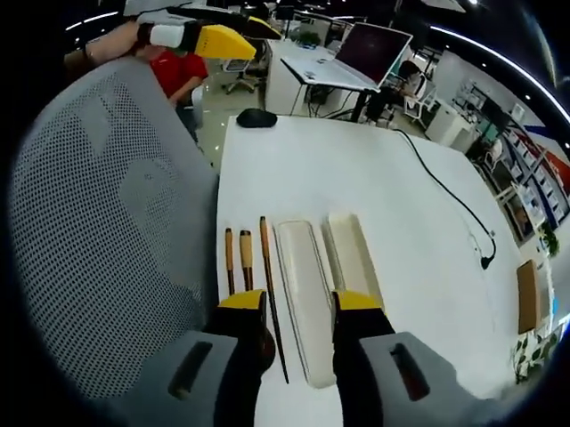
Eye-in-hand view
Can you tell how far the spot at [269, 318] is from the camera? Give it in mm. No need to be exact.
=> 199 mm
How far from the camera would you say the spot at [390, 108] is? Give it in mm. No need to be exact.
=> 2061 mm
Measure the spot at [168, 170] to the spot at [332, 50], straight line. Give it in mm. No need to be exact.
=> 3701 mm
